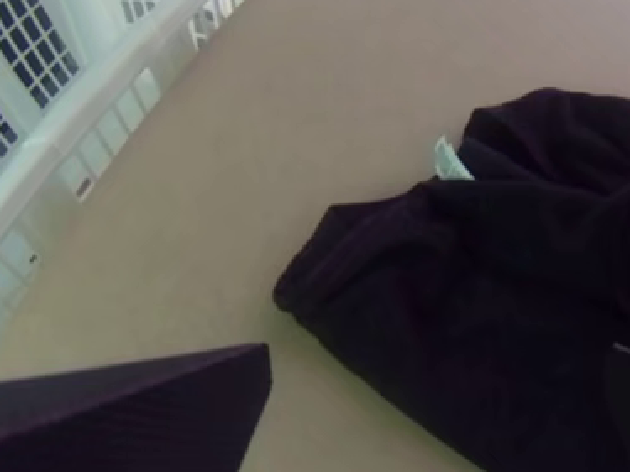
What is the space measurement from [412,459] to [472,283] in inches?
3.59

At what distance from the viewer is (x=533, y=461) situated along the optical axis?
23.5 cm

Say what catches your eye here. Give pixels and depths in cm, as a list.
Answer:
- basket [29,163]: 30.1 cm

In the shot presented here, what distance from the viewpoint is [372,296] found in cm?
26.1

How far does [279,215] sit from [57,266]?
132 millimetres

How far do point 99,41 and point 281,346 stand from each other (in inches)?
24.28

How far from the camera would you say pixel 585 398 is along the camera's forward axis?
244mm

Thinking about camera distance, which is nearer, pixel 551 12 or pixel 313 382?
pixel 313 382

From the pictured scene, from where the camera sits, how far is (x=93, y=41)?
723 millimetres

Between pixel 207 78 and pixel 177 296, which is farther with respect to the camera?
pixel 207 78

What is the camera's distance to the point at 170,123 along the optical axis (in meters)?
0.358

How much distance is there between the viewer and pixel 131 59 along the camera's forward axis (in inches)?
13.42

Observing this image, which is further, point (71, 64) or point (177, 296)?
point (71, 64)

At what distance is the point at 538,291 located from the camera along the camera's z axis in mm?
272

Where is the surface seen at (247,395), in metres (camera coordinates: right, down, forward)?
(-0.013, 0.029, 0.102)

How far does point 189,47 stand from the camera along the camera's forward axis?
39.9 cm

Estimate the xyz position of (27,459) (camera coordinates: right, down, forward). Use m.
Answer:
(-0.030, 0.022, 0.051)

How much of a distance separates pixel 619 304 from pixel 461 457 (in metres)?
0.109
